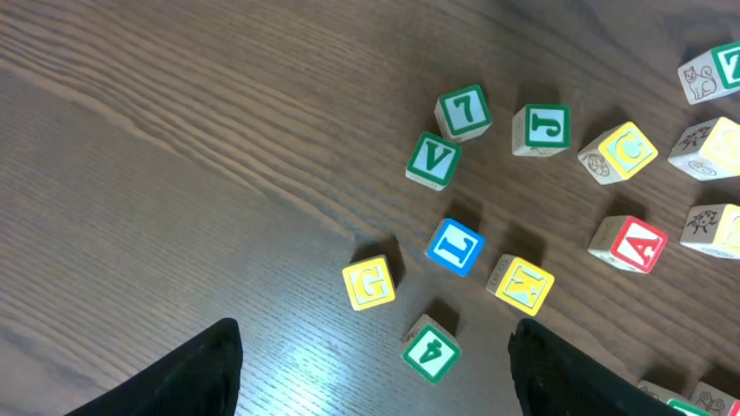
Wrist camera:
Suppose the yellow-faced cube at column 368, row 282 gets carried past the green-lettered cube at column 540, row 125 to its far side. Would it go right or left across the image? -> right
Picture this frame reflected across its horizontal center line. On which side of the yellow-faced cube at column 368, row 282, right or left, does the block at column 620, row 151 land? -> right
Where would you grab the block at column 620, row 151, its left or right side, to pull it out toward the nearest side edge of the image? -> right
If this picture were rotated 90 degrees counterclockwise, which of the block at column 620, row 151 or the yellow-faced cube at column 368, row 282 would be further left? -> the block
